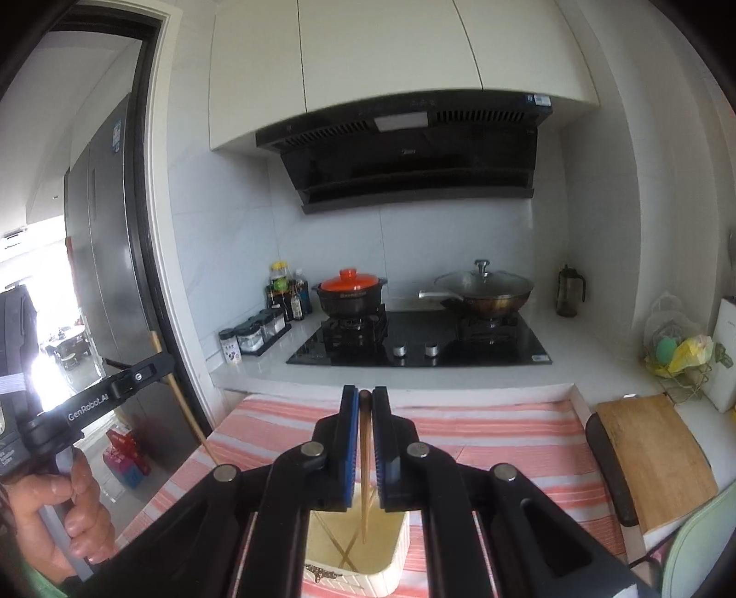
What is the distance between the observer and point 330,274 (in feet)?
3.980

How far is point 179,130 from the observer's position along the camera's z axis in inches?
23.40

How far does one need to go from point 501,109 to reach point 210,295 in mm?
1039

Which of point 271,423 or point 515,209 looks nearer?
point 271,423

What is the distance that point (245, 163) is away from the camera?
94.8 cm

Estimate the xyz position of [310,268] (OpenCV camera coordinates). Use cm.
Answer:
(-23.1, -21.7, 122.7)

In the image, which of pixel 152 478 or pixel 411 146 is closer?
pixel 411 146

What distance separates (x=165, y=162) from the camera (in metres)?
0.573

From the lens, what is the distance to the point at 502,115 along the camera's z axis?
57.9cm

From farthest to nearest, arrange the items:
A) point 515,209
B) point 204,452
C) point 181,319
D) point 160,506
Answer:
point 515,209, point 181,319, point 204,452, point 160,506

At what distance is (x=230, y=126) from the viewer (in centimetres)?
70.2

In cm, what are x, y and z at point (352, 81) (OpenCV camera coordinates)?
(-3.0, -65.9, 58.1)

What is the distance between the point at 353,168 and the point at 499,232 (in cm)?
60.2

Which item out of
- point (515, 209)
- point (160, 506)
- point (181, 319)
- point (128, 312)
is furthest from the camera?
point (515, 209)

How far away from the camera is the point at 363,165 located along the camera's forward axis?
872 millimetres

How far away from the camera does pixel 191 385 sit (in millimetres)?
758

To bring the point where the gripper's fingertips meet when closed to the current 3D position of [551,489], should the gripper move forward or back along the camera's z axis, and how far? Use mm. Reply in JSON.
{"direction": "forward", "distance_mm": 210}

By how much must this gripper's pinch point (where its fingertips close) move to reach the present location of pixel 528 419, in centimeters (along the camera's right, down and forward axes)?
(36.5, 18.9, 39.1)

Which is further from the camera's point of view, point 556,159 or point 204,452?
point 556,159

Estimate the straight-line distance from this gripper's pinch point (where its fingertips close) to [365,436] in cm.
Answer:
1.9

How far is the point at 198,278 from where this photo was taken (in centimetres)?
77.3

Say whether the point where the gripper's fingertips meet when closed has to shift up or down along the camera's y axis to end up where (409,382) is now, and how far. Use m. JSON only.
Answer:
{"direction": "down", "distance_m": 0.118}

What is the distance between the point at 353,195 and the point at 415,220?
259mm

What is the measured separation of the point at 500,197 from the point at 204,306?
1.070 metres

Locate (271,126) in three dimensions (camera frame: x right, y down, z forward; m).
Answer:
(-0.278, -0.582, 0.684)

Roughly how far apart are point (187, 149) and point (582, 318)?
1479 mm

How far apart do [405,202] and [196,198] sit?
2.502 feet
